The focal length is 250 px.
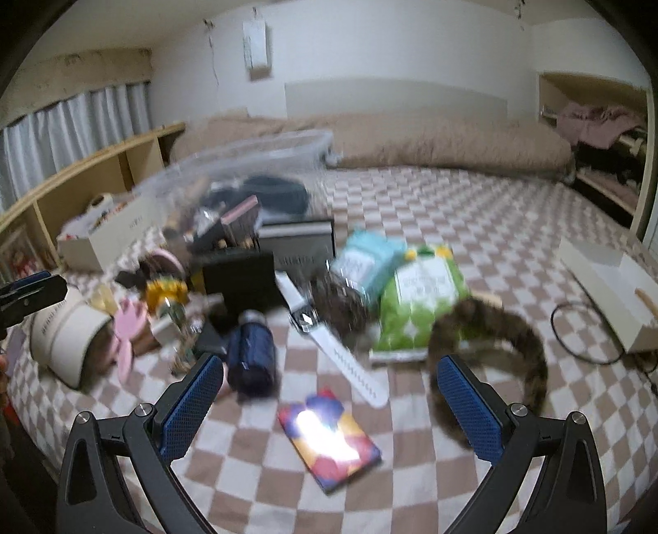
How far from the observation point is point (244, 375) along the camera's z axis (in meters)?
0.24

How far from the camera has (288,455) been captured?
0.643 ft

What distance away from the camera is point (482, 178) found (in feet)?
2.59

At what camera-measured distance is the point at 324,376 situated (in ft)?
0.88

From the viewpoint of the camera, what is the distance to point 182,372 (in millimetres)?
276

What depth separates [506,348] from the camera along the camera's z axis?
0.26 meters

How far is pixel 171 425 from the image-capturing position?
0.06 m

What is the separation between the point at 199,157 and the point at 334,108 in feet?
2.69

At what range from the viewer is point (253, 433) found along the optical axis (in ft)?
0.70

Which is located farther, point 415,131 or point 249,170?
point 415,131

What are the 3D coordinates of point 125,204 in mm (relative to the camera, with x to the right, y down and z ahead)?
(-668, -253, 592)

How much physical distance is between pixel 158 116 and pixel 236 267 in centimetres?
156.4

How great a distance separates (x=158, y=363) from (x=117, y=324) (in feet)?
0.36

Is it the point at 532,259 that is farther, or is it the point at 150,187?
the point at 532,259

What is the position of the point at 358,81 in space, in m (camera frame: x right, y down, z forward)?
(0.132, -0.974, 0.942)

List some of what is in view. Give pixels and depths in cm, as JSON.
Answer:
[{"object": "teal packet", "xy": [370, 256], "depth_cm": 32.7}, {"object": "white watch", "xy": [329, 337], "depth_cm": 30.8}, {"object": "colourful card", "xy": [329, 435], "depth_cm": 19.6}, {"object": "brown furry hairband", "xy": [522, 349], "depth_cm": 21.1}, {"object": "green wipes packet", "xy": [419, 300], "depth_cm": 27.3}]

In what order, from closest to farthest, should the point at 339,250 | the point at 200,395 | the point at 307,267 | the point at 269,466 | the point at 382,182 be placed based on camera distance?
1. the point at 200,395
2. the point at 269,466
3. the point at 307,267
4. the point at 339,250
5. the point at 382,182

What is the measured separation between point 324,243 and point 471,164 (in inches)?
31.97
